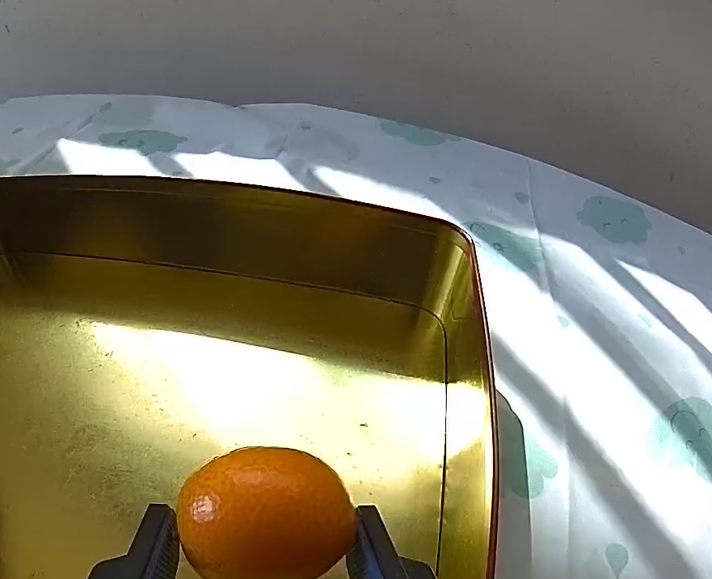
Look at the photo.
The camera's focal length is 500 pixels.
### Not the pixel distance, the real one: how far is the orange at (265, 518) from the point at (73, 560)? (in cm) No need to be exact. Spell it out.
eight centimetres

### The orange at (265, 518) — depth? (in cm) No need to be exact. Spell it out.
nine centimetres

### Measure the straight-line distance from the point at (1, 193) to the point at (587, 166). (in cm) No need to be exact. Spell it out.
fifty-one centimetres

